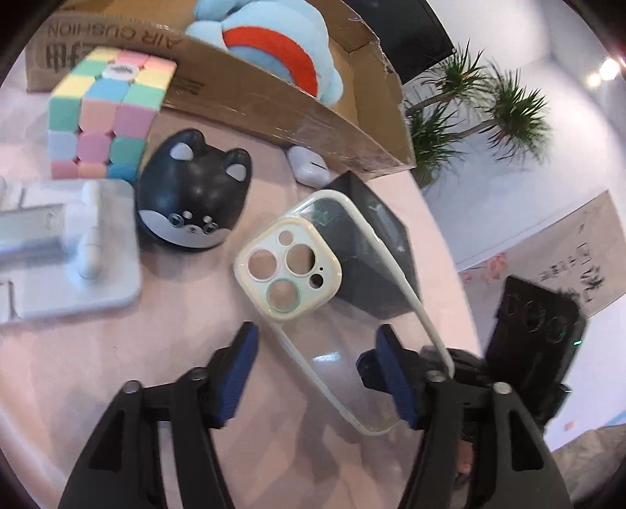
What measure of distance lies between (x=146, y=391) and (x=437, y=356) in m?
0.15

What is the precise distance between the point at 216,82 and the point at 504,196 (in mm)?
1945

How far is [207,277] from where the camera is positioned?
0.12 metres

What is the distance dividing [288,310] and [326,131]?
6.86 inches

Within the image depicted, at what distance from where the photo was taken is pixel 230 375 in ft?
0.25

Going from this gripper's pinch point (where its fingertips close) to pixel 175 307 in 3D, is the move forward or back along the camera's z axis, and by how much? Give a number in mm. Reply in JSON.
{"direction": "back", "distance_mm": 26}

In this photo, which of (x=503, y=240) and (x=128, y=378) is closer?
(x=128, y=378)

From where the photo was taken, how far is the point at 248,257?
0.13m

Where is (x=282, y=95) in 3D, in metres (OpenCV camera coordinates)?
(-0.024, -0.132, 0.155)

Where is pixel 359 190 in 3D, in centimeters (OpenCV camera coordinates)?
(4.1, -6.5, 20.4)

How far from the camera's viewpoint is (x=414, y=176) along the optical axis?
56.07 inches

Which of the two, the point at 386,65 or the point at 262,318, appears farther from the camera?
the point at 386,65

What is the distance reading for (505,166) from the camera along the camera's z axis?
1263mm

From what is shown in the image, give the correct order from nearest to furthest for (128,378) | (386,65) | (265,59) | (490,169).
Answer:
(128,378)
(265,59)
(386,65)
(490,169)

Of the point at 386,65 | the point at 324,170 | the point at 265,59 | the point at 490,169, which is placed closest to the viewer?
the point at 265,59

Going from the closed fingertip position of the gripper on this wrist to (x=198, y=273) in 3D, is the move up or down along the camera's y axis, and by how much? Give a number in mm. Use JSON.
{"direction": "up", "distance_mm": 30}

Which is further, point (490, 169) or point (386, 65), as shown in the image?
point (490, 169)

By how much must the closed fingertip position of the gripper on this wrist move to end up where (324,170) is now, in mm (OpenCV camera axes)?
(12, -126, 94)

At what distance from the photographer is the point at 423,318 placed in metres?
0.11

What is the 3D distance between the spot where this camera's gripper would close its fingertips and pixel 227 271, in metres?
0.06

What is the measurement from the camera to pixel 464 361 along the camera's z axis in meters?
0.14

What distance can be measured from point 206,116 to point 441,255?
0.60 m

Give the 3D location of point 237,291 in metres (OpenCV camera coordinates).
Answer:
(-0.044, 0.016, 0.135)

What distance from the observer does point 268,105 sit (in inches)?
6.46

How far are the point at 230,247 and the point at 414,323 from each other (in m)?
0.12

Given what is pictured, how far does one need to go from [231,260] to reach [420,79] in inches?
68.04

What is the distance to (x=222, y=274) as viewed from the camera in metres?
0.13
